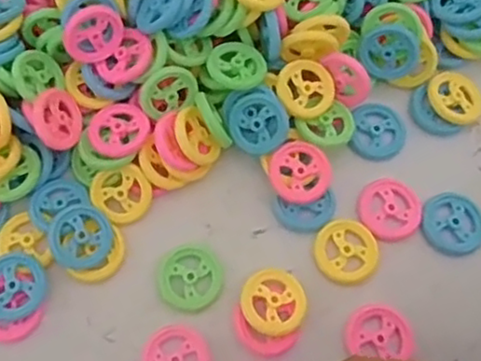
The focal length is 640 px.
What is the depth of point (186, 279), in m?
0.30
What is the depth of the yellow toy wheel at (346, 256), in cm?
30.5
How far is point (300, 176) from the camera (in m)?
0.31
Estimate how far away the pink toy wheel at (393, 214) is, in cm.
31.2
